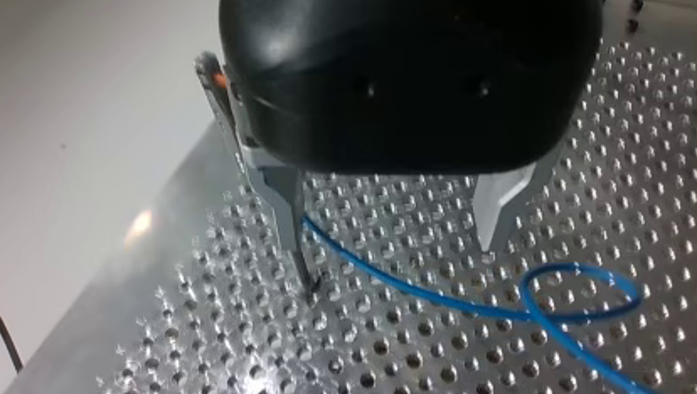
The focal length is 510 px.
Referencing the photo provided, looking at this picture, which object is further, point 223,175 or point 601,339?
point 223,175

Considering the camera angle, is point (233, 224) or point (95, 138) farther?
point (95, 138)

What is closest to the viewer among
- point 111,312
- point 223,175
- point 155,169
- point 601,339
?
point 601,339

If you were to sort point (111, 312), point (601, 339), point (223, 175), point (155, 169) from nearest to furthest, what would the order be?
point (601, 339) < point (111, 312) < point (223, 175) < point (155, 169)

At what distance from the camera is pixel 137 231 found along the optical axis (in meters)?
0.354

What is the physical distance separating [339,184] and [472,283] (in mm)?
115

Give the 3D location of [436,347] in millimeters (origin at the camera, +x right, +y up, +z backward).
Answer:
(51, -87, -292)

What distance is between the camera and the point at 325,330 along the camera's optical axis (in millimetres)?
302

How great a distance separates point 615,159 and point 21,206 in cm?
139.3

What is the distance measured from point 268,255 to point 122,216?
3.534ft

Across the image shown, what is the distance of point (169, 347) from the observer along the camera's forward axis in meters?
0.305

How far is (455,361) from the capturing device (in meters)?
0.286

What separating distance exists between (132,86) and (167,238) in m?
1.378

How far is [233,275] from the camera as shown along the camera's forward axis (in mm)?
329

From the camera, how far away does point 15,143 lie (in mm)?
1439

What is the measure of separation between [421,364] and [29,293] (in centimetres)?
117.9

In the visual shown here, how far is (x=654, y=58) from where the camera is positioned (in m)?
0.413

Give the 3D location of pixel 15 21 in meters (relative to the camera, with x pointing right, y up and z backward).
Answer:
(-1.158, 0.613, -1.800)

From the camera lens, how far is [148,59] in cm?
164.1

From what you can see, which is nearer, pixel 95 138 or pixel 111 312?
pixel 111 312

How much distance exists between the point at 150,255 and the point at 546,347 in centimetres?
25.3

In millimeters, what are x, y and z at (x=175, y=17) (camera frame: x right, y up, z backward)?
(-586, 609, -1762)

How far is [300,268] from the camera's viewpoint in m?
0.301
